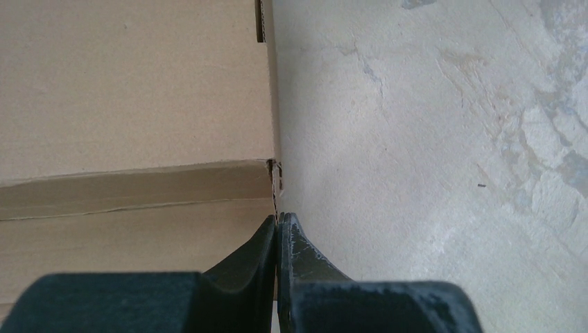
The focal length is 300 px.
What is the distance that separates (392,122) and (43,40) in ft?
0.657

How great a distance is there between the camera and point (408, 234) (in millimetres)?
180

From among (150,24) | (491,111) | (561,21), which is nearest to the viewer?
(150,24)

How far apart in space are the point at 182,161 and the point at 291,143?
0.273ft

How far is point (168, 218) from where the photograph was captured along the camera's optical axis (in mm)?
173

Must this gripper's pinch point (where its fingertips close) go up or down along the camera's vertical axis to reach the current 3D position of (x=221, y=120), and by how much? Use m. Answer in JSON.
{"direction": "up", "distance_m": 0.046}

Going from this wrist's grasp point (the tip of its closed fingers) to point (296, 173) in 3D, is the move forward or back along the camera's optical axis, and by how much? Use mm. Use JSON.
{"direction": "forward", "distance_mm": 42}

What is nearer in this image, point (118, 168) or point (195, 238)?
point (118, 168)

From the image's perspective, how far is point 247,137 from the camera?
0.132 m

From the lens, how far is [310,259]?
0.089 metres

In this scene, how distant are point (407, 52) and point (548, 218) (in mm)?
143

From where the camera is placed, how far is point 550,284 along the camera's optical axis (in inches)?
6.76

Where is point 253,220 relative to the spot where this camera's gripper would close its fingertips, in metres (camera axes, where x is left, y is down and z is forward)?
(0.019, 0.006, 0.029)

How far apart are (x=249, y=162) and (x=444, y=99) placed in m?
0.151

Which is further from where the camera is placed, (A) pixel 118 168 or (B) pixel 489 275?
(B) pixel 489 275

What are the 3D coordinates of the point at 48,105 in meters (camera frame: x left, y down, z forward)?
(0.114, -0.029, 0.134)

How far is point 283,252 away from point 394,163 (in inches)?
4.81

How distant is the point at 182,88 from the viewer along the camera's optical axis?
13.7 centimetres

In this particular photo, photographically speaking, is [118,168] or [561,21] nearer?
[118,168]

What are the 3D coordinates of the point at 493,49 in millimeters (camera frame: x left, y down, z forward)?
(-145, -89, 219)

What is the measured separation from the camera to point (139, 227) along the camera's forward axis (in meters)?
0.172

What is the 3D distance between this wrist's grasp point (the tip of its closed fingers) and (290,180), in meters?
0.044

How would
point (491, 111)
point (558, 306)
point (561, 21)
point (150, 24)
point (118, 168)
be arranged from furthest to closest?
point (561, 21)
point (491, 111)
point (558, 306)
point (150, 24)
point (118, 168)

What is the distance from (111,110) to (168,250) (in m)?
0.081

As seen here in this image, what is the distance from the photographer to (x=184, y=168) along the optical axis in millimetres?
131

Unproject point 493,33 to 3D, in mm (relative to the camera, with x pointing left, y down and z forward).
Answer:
(-148, -103, 224)

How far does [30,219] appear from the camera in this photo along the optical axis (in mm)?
174
